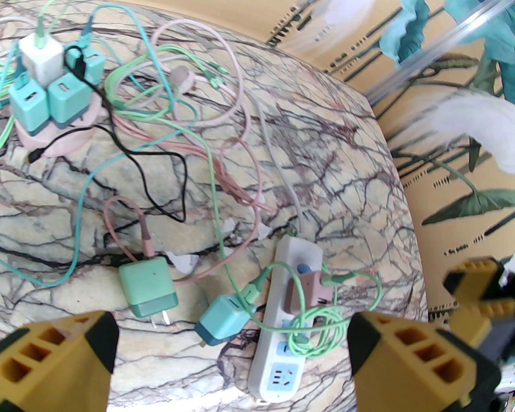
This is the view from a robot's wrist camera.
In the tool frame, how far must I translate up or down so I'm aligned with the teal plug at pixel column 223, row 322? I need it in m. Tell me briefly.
The gripper should go 0.10 meters down.
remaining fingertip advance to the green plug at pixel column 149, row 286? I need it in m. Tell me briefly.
Estimated 0.09 meters.
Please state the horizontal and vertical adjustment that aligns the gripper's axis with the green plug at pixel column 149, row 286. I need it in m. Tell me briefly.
Shift 0.06 meters left and 0.07 meters down.
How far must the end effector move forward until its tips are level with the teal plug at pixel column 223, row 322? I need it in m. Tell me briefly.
0.08 meters ahead.
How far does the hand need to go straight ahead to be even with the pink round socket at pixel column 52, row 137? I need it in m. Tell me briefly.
Around 0.15 meters to go.
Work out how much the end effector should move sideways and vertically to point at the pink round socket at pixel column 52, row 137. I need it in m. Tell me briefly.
Correction is 0.16 meters left and 0.04 meters up.
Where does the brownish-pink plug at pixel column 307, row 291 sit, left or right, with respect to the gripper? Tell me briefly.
Confirmed: right.
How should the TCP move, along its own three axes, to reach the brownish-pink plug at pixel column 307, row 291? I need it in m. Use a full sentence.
It's 0.08 meters right, 0.10 meters down and 0.10 meters forward in the gripper's frame.
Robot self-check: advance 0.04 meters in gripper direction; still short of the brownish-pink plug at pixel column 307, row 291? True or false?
true
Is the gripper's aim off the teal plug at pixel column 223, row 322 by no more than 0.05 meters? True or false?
false
